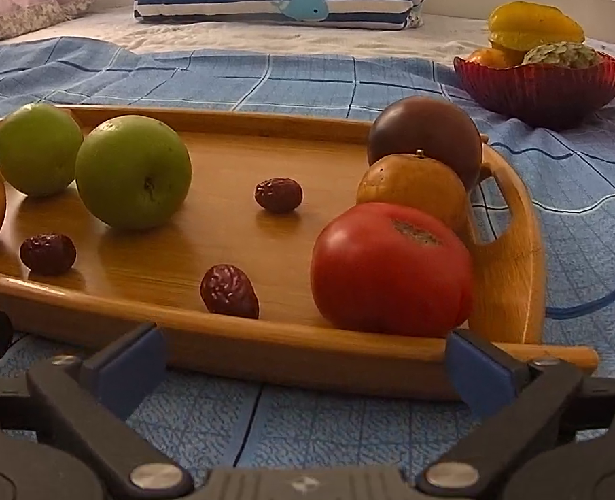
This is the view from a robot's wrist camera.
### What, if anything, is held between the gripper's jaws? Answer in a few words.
Nothing, the jaws are empty

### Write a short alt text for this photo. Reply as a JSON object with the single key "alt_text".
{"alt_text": "A gripper's open jaws in front of a wooden tray of fruit on a blue patterned cloth"}

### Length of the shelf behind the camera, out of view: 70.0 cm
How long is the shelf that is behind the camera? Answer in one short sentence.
The shelf behind the camera is 70.0 cm long.

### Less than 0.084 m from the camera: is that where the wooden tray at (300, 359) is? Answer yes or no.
no

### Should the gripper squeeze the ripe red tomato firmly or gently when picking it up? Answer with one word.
Gently

